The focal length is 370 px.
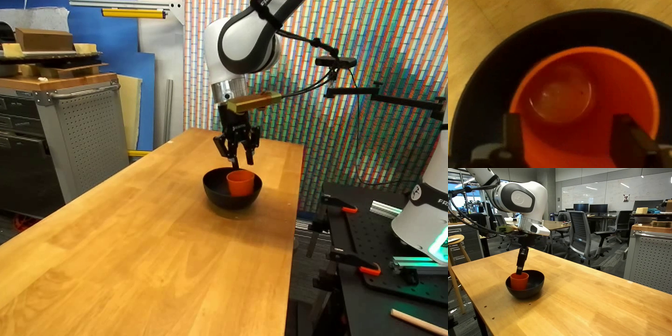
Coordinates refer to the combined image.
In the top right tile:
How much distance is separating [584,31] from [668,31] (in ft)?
0.155

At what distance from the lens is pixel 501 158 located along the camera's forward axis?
120mm

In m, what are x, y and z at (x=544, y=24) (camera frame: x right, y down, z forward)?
(-0.010, -0.035, 0.219)

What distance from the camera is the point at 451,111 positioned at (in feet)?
0.937

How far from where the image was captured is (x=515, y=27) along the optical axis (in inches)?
11.18

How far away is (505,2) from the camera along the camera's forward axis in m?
0.283

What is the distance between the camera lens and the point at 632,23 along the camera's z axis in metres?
0.222

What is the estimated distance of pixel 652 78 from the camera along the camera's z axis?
25.6 centimetres

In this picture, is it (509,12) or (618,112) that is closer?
(618,112)

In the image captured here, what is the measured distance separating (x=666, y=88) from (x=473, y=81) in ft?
0.418

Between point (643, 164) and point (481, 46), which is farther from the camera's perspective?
point (481, 46)

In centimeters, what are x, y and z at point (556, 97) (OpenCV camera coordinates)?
(-0.3, 1.0, 27.6)

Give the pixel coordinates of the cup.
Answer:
(581, 151)

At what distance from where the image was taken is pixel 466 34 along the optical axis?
0.926 ft

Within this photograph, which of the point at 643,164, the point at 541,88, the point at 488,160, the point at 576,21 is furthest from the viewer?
the point at 541,88

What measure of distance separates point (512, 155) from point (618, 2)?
0.193 meters

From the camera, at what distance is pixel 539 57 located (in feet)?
0.801

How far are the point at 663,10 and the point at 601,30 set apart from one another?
0.080 metres
